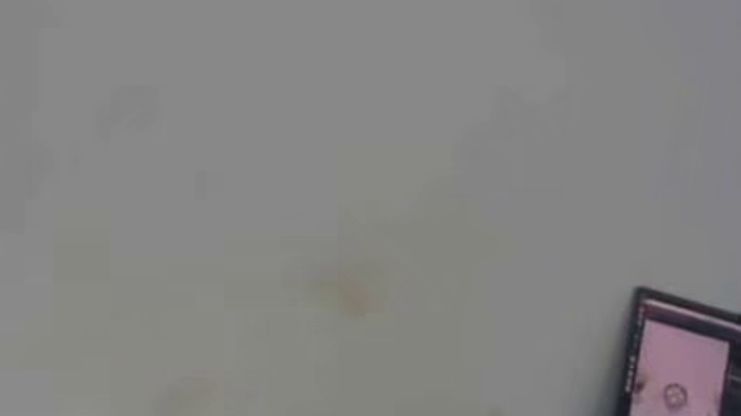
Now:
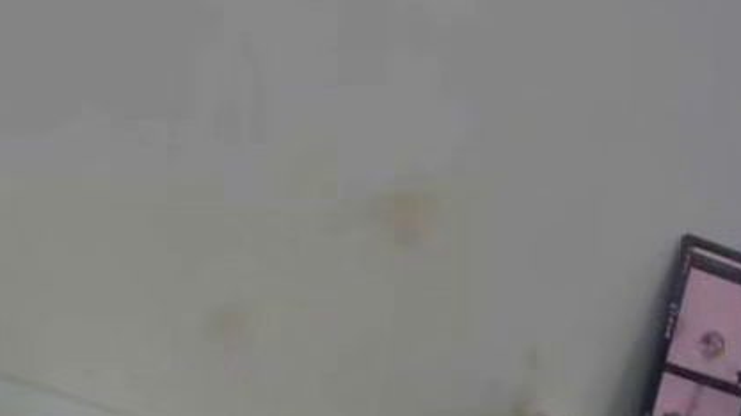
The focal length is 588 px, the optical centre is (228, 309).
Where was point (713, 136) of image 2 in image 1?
[655, 189]
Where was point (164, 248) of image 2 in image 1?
[116, 327]
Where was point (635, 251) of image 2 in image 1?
[588, 306]
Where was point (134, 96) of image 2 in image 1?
[81, 184]
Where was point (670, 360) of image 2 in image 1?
[634, 414]
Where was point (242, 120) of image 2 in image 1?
[187, 200]
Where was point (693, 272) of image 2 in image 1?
[649, 325]
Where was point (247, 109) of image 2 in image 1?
[191, 190]
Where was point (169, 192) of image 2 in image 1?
[119, 274]
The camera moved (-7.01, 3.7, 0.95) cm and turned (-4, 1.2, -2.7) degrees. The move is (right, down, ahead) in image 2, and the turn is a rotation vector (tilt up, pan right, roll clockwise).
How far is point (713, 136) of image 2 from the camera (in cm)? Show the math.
Match in image 1: (655, 189)
Lens distortion: too large to triangulate
Depth by eye ≈ 69.5 cm
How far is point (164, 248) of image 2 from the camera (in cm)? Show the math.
Match in image 1: (116, 327)
Lens distortion: small
With the camera's turn undone = (116, 327) rotated by (4, -1.2, 2.7) degrees = (103, 280)
Shift in x = 103 - 164 = -61 px
Pixels from centre = 103 - 228 = -125 px
Depth = (focal length × move right - pixels from centre × move ahead) / shift = (588 × (-7.01) - (-125) × 0.95) / (-61) = (-4121.88 - (-118.75)) / (-61) = -4003.13 / (-61) = 65.6 cm
